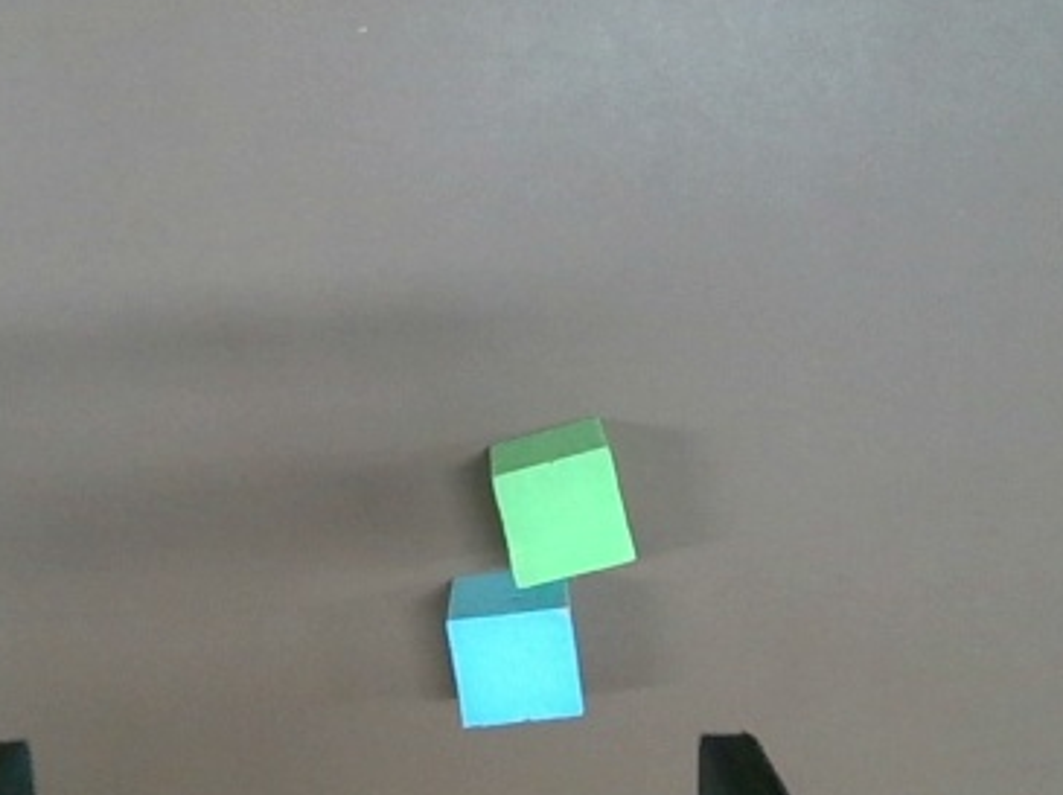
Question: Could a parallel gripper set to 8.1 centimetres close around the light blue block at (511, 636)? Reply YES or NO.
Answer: YES

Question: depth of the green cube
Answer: Approx. 53.9 centimetres

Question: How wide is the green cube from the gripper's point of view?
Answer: Approx. 5.7 centimetres

